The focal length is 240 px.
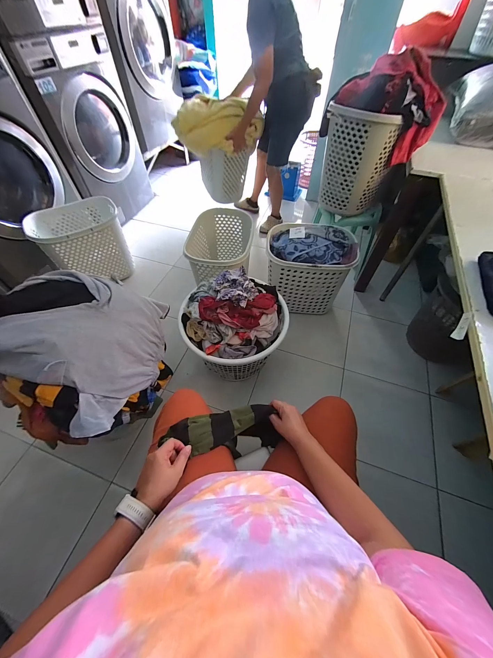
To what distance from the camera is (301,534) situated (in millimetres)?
265

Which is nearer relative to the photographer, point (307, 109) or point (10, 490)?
point (10, 490)

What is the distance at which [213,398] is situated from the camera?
46.09 inches

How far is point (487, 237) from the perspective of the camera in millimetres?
809

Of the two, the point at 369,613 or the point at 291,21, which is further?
the point at 291,21

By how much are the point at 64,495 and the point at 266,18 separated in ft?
6.945

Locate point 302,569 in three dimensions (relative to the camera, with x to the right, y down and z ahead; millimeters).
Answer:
(53, 228, 232)

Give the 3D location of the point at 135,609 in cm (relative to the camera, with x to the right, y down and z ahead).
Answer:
(-9.1, 22.9, 20.0)

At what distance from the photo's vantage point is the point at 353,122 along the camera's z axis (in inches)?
36.09

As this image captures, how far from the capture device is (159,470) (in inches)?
18.18

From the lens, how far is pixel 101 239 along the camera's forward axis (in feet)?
4.369

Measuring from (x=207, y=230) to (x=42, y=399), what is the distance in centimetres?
109.5

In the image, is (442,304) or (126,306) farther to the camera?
(442,304)

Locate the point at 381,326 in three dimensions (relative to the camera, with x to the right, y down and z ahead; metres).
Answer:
(0.753, -0.017, 1.365)

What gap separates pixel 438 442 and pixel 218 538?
1.177 m

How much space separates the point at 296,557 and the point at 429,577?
0.170m

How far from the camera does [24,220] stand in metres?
1.242

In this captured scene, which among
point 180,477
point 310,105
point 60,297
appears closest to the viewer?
point 180,477

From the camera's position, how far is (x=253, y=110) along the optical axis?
122.5 cm

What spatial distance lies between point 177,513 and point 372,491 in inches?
41.01

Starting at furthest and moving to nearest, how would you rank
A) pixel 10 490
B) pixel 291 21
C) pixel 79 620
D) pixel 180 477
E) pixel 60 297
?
1. pixel 291 21
2. pixel 10 490
3. pixel 60 297
4. pixel 180 477
5. pixel 79 620

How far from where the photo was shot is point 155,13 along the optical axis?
1589 mm

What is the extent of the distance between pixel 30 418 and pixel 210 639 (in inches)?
29.70
